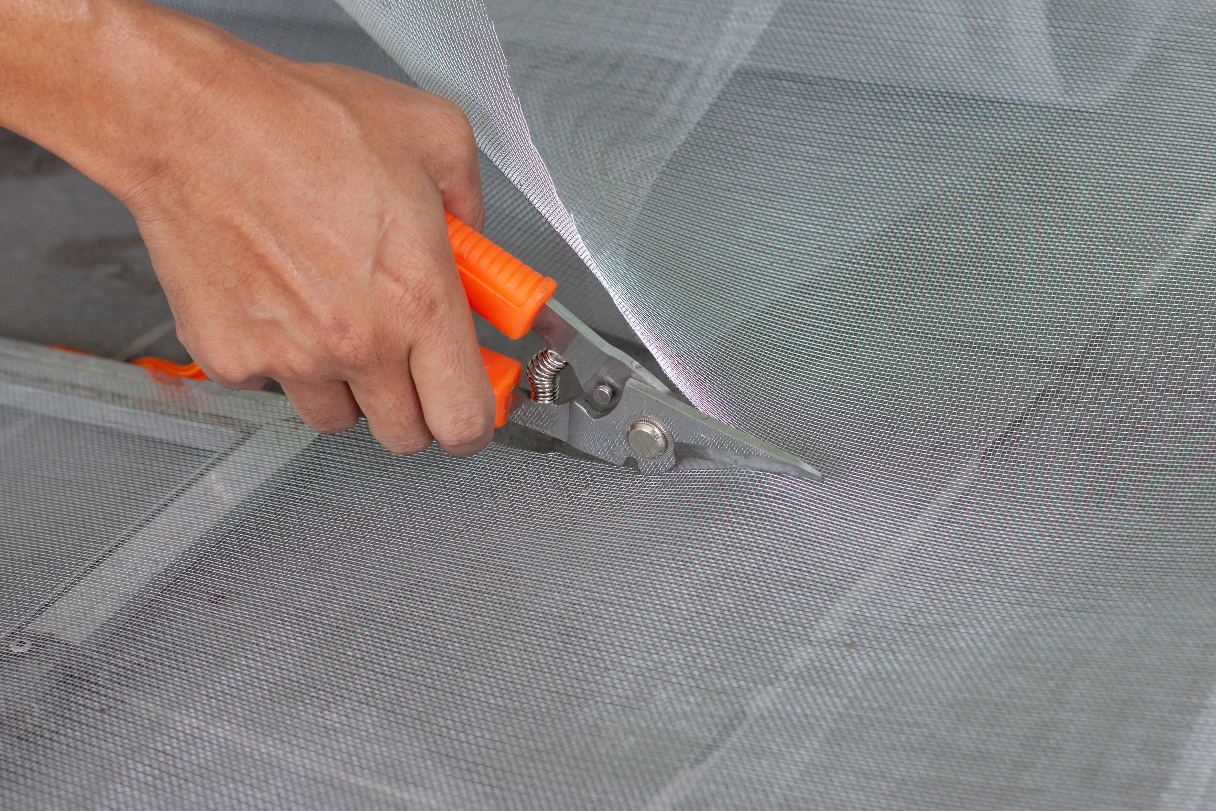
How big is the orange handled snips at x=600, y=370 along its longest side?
7.4in
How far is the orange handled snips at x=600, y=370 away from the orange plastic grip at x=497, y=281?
1.5in
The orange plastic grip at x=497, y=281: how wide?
0.7in
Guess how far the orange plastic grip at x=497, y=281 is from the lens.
11.0in
